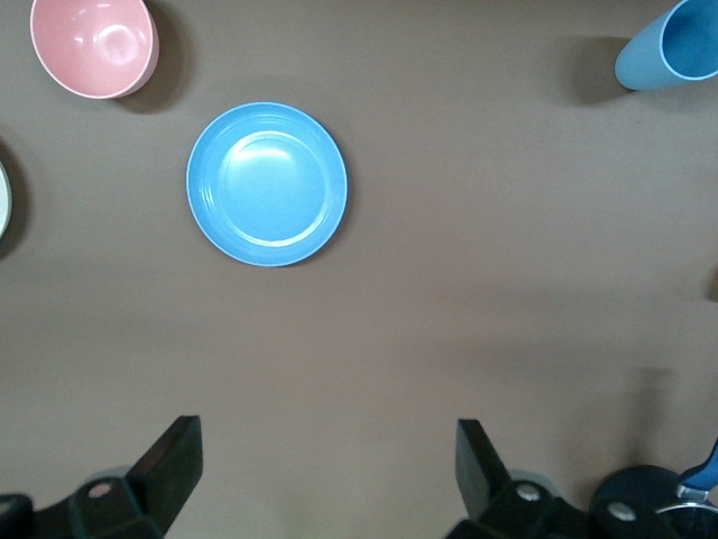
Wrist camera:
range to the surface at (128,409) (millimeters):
618
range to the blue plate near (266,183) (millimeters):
549
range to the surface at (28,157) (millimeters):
554
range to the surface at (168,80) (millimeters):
531
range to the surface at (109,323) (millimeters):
594
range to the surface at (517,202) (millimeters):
547
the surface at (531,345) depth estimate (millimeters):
583
